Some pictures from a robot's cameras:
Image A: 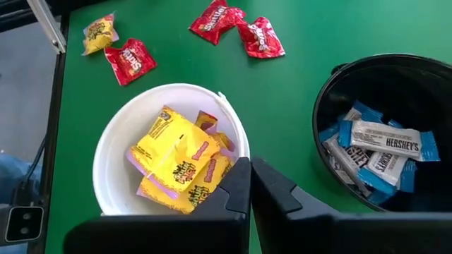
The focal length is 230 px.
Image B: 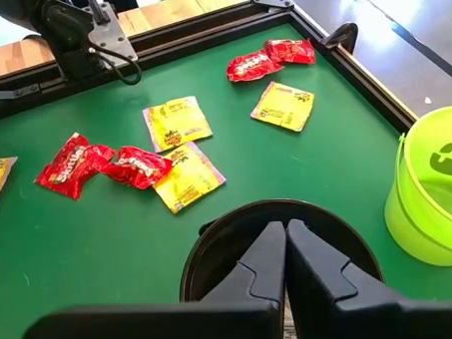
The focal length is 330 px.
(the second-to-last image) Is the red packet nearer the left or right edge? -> left
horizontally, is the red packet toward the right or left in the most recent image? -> left
